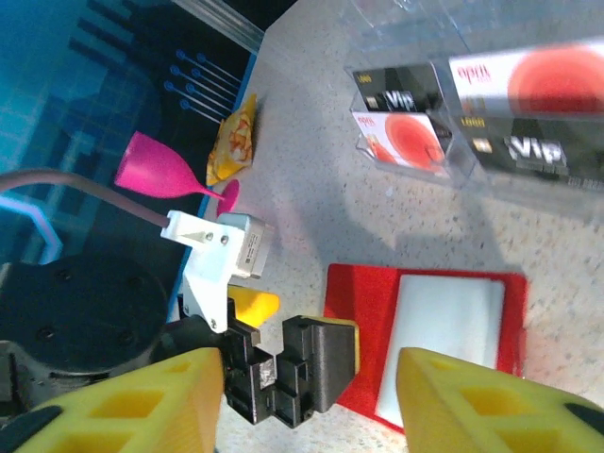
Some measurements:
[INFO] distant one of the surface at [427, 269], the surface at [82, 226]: the surface at [82, 226]
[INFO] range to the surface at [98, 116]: 26 inches
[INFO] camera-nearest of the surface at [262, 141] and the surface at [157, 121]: the surface at [262, 141]
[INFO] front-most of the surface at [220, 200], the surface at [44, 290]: the surface at [44, 290]
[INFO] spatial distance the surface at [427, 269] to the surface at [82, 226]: 24 inches
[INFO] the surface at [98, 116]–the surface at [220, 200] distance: 11 inches
